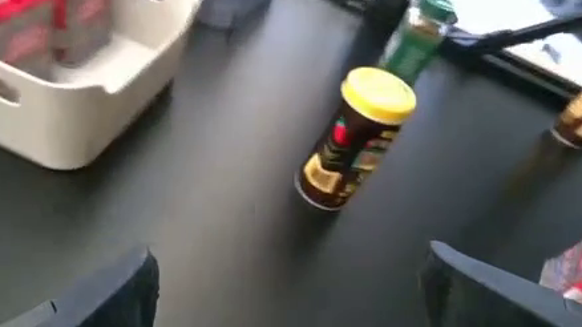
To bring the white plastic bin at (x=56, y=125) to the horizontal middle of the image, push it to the right.
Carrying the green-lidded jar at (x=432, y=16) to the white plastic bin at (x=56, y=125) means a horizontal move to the left in the frame.
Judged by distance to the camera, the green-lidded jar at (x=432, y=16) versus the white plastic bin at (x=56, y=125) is farther.
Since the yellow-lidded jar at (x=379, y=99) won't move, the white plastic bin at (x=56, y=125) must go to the right in the image to meet it.
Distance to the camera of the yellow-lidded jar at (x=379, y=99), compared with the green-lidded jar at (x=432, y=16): closer.
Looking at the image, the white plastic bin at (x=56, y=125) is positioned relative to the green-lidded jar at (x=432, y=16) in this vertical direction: down.
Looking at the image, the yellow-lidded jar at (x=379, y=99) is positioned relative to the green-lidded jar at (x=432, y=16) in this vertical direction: down.
